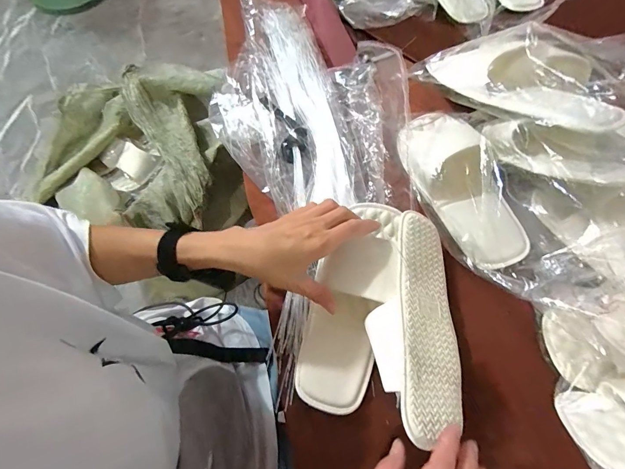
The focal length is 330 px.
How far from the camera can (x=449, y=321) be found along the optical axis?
1.230ft

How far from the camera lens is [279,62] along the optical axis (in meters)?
0.502

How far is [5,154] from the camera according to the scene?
60.70 inches

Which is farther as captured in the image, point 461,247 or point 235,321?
point 235,321

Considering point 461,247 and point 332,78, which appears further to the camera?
point 332,78

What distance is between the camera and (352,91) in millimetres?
504

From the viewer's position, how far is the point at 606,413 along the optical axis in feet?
1.061

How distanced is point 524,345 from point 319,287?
251 mm

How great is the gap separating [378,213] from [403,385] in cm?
19.4

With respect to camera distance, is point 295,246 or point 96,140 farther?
point 96,140

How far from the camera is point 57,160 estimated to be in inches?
40.16

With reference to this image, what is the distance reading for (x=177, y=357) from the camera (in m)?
0.441

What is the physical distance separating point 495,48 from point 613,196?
22.4 cm

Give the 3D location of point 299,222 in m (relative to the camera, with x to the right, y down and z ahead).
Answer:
(-0.014, -0.013, 0.342)

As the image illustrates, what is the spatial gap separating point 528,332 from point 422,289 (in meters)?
0.143

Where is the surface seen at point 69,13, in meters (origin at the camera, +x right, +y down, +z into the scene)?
(-1.355, -1.231, 1.820)

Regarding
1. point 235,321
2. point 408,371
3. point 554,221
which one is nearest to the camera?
point 408,371

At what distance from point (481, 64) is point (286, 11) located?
32.0 centimetres

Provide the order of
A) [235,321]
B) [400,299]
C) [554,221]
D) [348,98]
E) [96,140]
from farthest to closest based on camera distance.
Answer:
[96,140], [235,321], [348,98], [554,221], [400,299]

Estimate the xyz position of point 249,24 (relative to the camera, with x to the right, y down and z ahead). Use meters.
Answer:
(-0.096, -0.319, 0.502)

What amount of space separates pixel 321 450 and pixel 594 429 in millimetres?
393

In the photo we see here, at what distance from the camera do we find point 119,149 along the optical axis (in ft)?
2.975

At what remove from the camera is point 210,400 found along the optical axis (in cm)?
45.4
